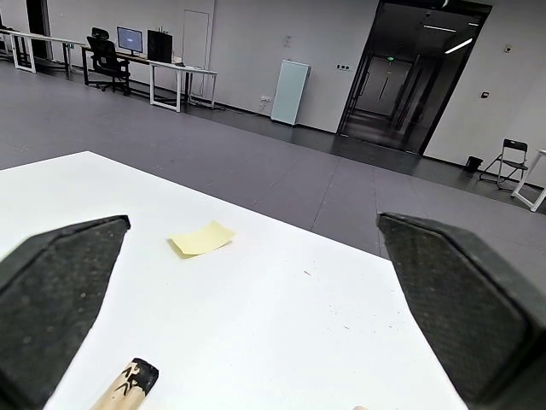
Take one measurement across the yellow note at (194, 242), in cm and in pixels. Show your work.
Actual span: about 9.5 cm
Opposite edges: (174, 249), (231, 230)
Apparent span = sqrt((231 - 174)^2 + (249 - 230)^2) = 60 px
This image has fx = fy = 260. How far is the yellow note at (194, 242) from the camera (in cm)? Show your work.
Distance = focal length * actual span / apparent span = 260 * 9.5 / 60 = 41.2 cm
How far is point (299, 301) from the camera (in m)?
0.32
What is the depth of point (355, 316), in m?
0.31
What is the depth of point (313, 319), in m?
0.29
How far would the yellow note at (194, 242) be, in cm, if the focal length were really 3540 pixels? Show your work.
Distance = focal length * actual span / apparent span = 3540 * 9.5 / 60 = 560.5 cm
